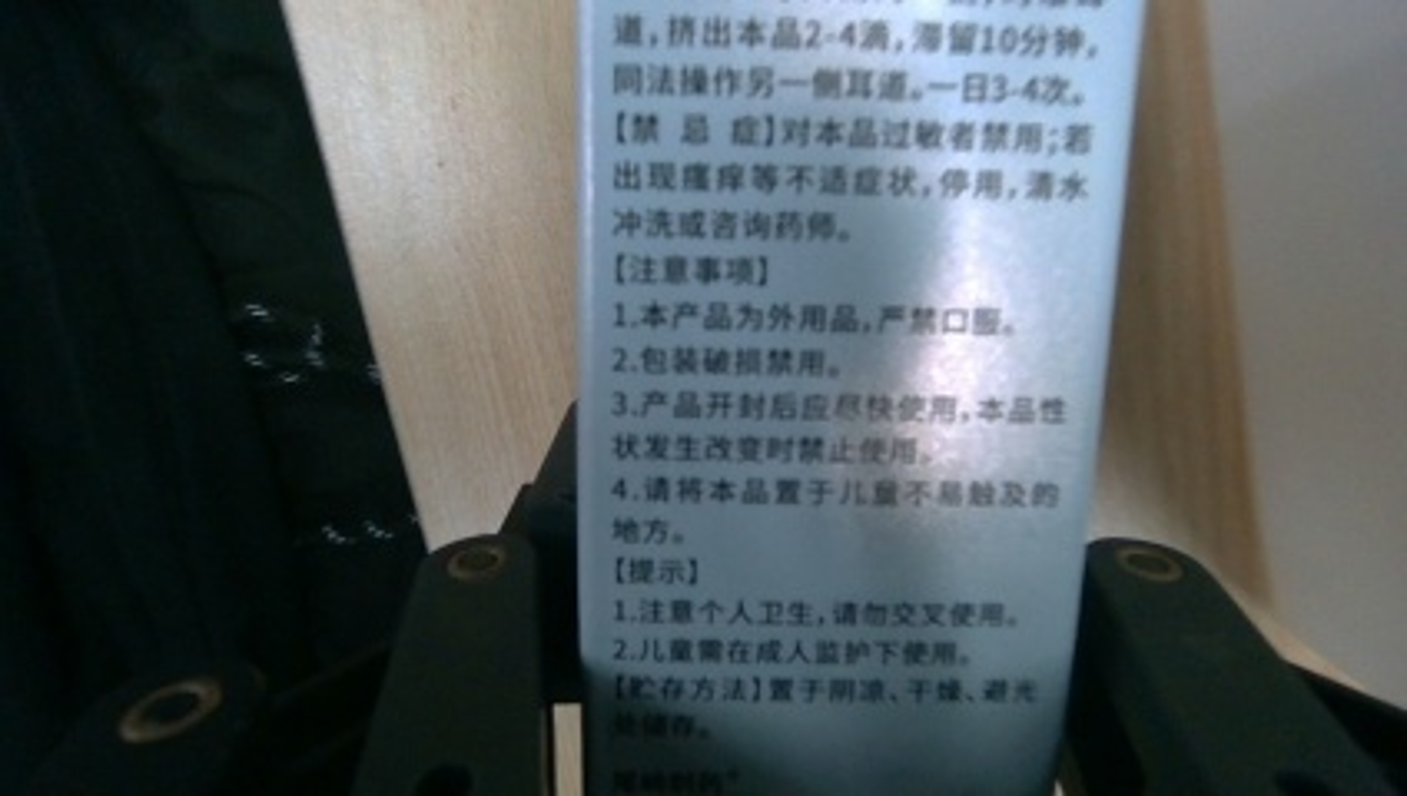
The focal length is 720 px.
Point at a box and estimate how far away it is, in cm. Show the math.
Position in the image: (831, 300)
Edges: (582, 395), (1100, 399)
Apparent size = √((1100 − 582)² + (399 − 395)²) = 518 px
Physical size ≈ 4.6 cm
Depth = focal length × physical size ÷ apparent size = 720 × 4.6 ÷ 518 = 6.4 cm
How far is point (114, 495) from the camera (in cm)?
19.0
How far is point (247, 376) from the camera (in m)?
0.197
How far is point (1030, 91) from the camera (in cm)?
6.0
